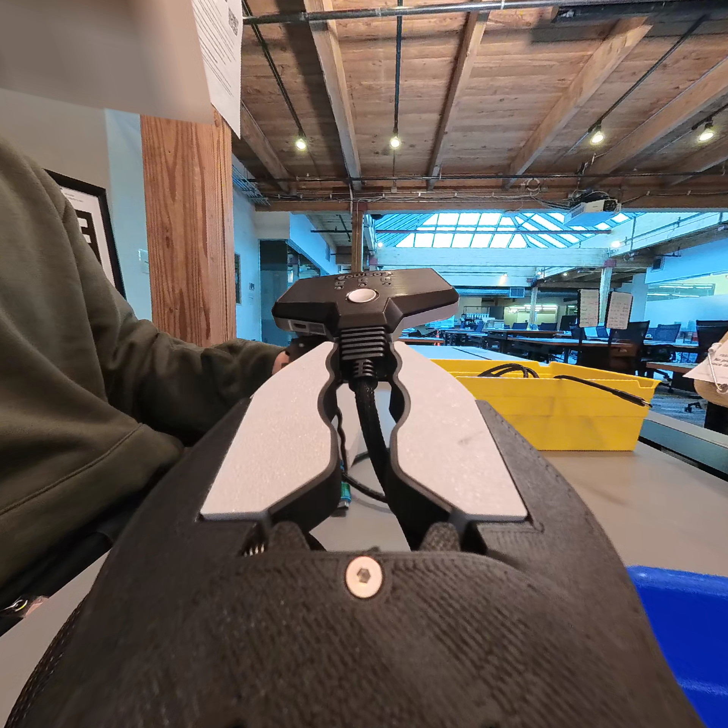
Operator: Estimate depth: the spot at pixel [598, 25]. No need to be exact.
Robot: 258 cm
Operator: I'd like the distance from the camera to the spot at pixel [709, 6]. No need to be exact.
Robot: 201 cm
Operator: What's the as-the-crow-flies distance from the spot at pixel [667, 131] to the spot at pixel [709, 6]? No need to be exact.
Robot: 193 cm
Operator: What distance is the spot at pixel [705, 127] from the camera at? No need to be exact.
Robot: 370 cm
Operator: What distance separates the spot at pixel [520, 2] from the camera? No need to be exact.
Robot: 198 cm
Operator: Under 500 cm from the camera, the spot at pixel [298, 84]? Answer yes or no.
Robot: yes
